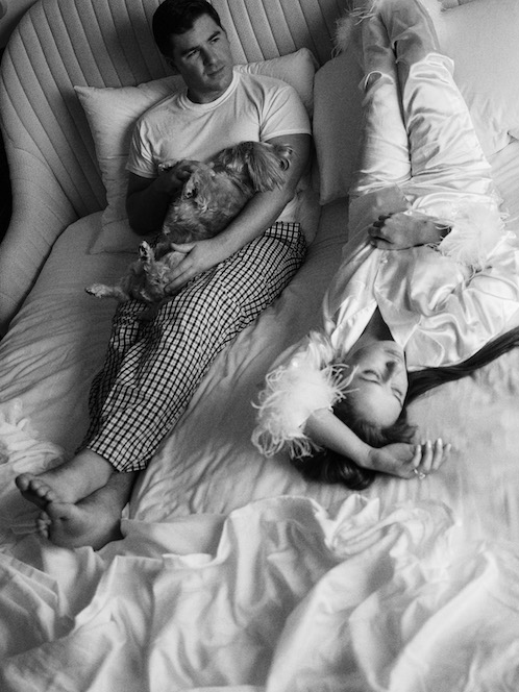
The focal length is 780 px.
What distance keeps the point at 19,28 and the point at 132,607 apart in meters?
2.16

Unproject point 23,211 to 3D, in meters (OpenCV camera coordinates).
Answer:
(-0.84, -0.48, 2.77)

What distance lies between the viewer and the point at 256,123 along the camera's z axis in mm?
2209

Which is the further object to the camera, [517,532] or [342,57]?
[342,57]

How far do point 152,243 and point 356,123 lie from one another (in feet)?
2.26

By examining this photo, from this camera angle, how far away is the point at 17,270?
259 cm

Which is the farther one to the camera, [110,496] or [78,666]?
[110,496]

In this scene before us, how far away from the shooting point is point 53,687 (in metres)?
1.26

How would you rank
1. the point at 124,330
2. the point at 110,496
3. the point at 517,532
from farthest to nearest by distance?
the point at 124,330
the point at 110,496
the point at 517,532

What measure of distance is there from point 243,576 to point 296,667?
0.21 metres

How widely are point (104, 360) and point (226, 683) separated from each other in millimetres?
1036

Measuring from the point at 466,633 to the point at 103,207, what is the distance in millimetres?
2173

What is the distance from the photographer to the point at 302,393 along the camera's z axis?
57.8 inches

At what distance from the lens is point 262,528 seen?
1403mm

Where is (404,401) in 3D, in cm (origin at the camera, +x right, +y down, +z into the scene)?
(29, 11, 155)

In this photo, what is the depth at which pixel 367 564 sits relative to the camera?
1.26 metres

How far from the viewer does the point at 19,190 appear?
2814 mm

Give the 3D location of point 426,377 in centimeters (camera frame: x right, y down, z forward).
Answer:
(34, 6, 156)

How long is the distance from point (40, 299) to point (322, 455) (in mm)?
1301

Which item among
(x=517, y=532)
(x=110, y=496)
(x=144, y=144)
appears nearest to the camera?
(x=517, y=532)

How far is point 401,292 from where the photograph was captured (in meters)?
1.65

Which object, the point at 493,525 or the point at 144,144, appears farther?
the point at 144,144

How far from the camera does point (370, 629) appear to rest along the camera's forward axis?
3.84ft
